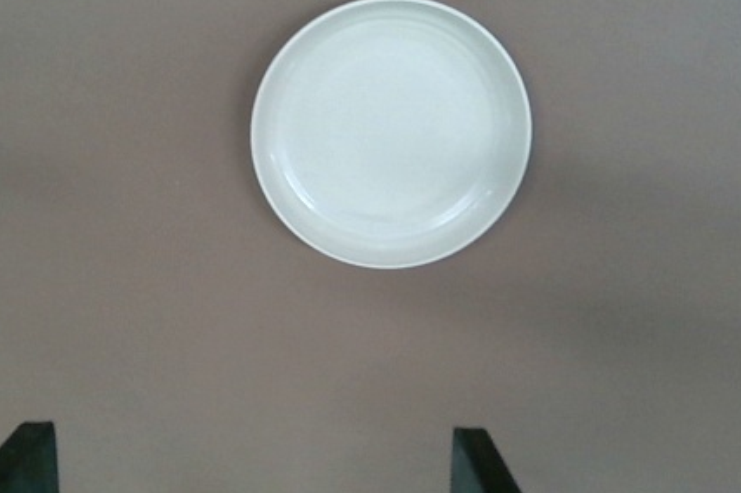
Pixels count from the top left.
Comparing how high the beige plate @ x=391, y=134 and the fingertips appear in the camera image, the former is higher.
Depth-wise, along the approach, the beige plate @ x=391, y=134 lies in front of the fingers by 13.5 inches.
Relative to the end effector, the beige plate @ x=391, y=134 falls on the right.
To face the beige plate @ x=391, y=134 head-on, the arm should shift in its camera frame up.
